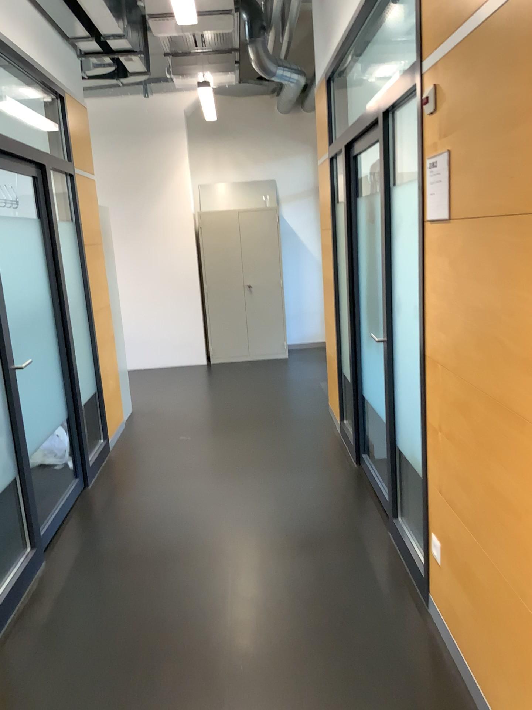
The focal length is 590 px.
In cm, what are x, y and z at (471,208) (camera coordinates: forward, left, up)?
(170, -59, 40)

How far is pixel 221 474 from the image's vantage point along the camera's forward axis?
12.9 feet

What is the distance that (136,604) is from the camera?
102 inches

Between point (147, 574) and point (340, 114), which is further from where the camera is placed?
point (340, 114)

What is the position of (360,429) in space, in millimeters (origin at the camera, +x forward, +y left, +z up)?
(3914, -632, -547)

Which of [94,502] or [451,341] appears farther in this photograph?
[94,502]

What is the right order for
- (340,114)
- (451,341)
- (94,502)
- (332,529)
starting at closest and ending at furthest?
(451,341) < (332,529) < (94,502) < (340,114)

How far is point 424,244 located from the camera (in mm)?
2154

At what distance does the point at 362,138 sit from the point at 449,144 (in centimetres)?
127

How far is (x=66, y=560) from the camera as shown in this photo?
299 centimetres

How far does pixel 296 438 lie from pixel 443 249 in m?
2.81

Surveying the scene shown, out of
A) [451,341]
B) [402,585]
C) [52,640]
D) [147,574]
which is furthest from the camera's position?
[147,574]

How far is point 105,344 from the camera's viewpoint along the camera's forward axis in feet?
15.2

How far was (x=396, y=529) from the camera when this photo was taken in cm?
297

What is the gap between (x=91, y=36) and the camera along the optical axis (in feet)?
13.6

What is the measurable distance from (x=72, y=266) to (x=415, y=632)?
9.35ft

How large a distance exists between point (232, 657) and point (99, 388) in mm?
2636

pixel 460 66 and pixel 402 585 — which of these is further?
pixel 402 585

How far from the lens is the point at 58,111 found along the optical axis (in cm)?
412

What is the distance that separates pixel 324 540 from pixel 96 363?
2191 millimetres

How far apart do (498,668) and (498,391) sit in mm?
804

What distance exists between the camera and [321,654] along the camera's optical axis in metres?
2.22

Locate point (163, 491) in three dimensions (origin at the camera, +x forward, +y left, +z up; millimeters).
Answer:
(3723, 638, -904)
